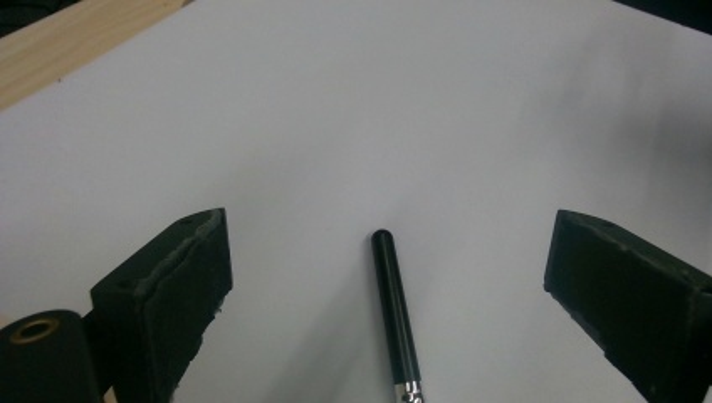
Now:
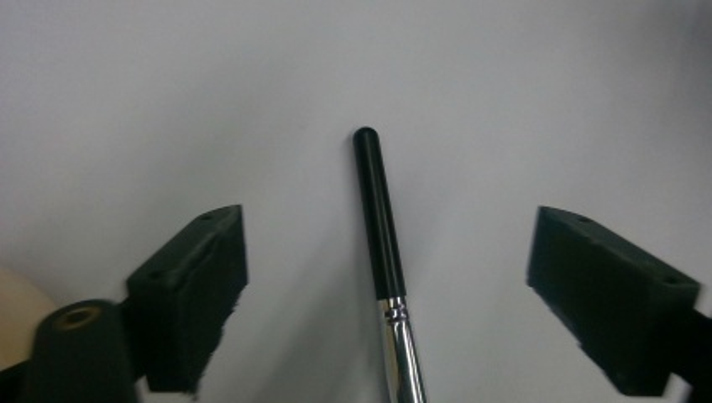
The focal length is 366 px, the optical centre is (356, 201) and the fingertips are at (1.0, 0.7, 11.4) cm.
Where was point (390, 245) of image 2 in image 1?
[405, 332]
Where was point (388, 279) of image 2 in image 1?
[404, 364]
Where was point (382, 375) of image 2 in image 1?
out of view
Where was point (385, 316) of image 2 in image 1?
[402, 399]
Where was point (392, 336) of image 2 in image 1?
out of view
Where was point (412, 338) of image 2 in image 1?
out of view
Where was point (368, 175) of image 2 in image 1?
[384, 270]
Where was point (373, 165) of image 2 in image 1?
[389, 261]
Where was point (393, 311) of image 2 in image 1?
[410, 395]
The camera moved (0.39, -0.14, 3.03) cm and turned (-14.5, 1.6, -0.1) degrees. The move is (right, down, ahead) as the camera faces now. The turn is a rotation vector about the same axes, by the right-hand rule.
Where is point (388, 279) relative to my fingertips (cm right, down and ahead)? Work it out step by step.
Same point in image 1: (404, 364)
Lens distortion: small
Without the rotation = (404, 364) rotated by (14.5, -1.6, 0.1) degrees = (390, 262)
Disparity in y = 262 − 279 = -17 px
Pixels from centre = 262 − 201 = 61 px
Depth = (focal length × move down − pixels from centre × move ahead) / disparity = (366 × (-0.14) − 61 × 3.03) / (-17) = (-51.24 − 184.83) / (-17) = -236.07 / (-17) = 13.9 cm
Right of the camera = (x − centre x) × depth / focal length = (388 − 356) × 13.9 / 366 = 1.2 cm
Down from the camera = (y − centre y) × depth / focal length = (279 − 201) × 13.9 / 366 = 3.0 cm
Offset = (right, down, depth) − fingertips = (1.2, 3.0, 13.9) − (1.0, 0.7, 11.4) = (0.2, 2.3, 2.5) cm
Would closing now pinch that exact spot? no
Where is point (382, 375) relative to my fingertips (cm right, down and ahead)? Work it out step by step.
Same point in image 1: out of view, so can't triangulate
Depth by eye ≈ 14.4 cm
Right of the camera = (x − centre x) × depth / focal length = (382 − 356) × 14.4 / 366 = 1.0 cm
Down from the camera = (y − centre y) × depth / focal length = (375 − 201) × 14.4 / 366 = 6.8 cm
Offset = (right, down, depth) − fingertips = (1.0, 6.8, 14.4) − (1.0, 0.7, 11.4) = (0.0, 6.1, 3.0) cm
Would closing now pinch that exact spot? no
